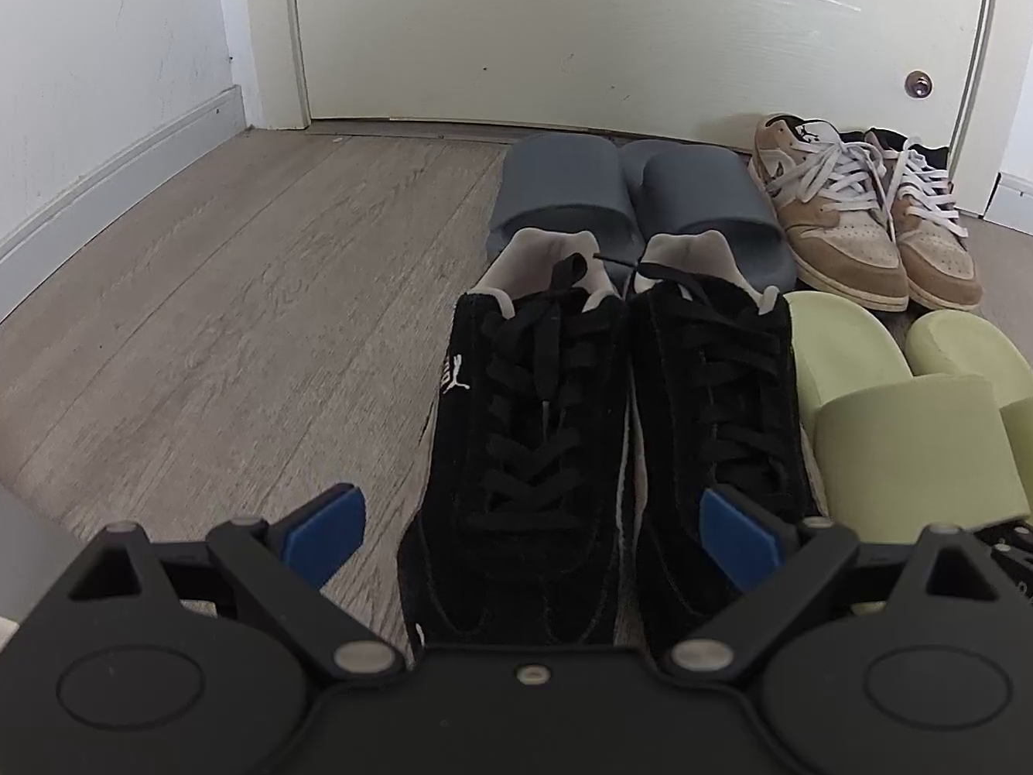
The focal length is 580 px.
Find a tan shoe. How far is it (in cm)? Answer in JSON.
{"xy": [936, 259], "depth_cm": 37.5}
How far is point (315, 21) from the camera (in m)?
0.589
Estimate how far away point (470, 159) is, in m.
0.592
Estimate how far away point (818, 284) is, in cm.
39.5
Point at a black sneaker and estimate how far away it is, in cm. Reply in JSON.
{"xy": [511, 546], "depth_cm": 20.0}
